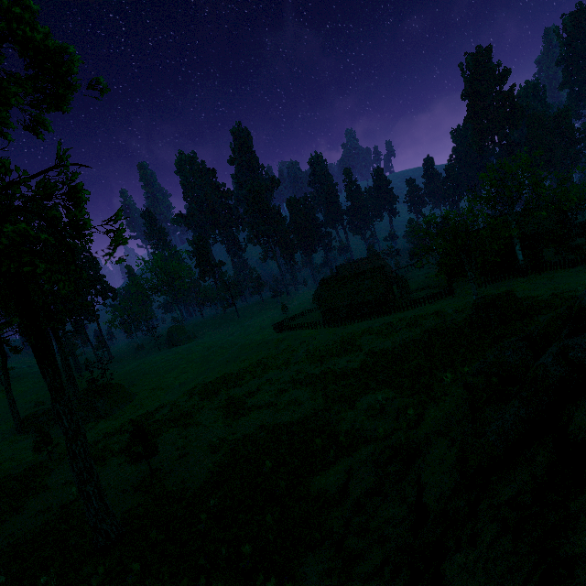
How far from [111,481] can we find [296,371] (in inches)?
707

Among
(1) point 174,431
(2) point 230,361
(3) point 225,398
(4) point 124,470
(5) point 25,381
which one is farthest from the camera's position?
(5) point 25,381

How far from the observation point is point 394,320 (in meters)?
38.6

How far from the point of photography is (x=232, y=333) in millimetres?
69750

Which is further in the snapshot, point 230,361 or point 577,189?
point 577,189

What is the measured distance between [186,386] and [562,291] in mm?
43873

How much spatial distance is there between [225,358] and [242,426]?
25.0 m

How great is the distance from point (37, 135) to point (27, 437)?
4078cm

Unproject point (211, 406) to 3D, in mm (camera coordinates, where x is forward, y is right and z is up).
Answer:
(28172, -7879, -10961)

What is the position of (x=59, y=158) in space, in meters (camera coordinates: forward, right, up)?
(9.44, -7.54, 4.32)

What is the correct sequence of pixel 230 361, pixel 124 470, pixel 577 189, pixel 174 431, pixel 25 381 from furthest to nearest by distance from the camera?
pixel 25 381 → pixel 577 189 → pixel 230 361 → pixel 174 431 → pixel 124 470

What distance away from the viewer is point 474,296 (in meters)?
26.4

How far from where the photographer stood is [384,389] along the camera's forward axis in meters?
17.0

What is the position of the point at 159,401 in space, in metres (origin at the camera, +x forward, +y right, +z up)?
(36.22, -16.47, -13.41)

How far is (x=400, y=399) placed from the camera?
48.1 feet

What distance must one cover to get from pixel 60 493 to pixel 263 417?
14593mm

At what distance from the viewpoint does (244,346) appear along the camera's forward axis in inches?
1817

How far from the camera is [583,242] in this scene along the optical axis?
2095 inches

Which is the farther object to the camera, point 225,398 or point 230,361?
point 230,361

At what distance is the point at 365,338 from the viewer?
1399 inches

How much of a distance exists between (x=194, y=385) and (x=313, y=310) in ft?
108

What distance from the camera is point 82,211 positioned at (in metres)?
10.8

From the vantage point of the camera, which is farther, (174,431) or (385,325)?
(385,325)
